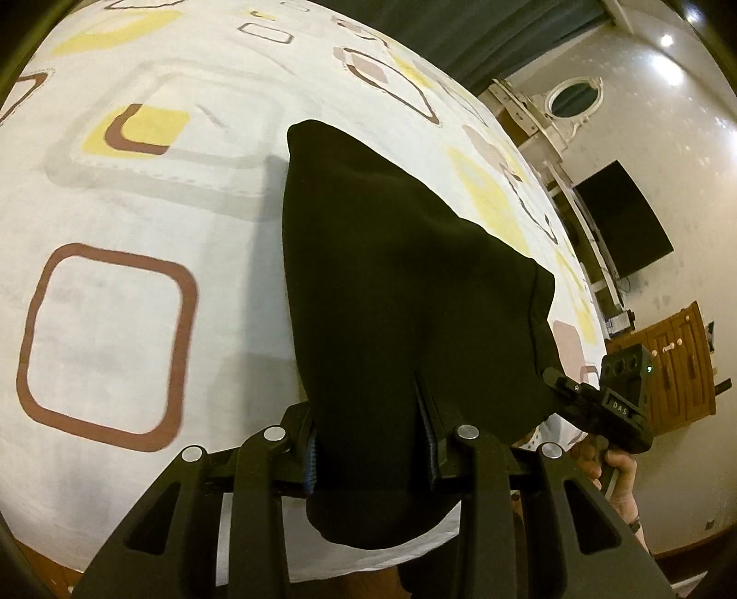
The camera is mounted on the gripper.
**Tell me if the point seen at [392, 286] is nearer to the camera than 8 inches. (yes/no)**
yes

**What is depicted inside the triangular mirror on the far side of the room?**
The mirror is oval rather than triangular, and only a dark reflection is visible in it.

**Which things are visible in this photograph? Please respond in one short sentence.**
The photograph shows a folded dark cloth, a patterned sheet, gripper jaws, a hand holding a black device, a wall-mounted screen, a mirror, a wooden cabinet, a dark curtain and ceiling lights.

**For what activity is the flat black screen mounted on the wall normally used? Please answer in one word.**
Viewing

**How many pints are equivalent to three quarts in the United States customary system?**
Three quarts are equivalent to six pints.

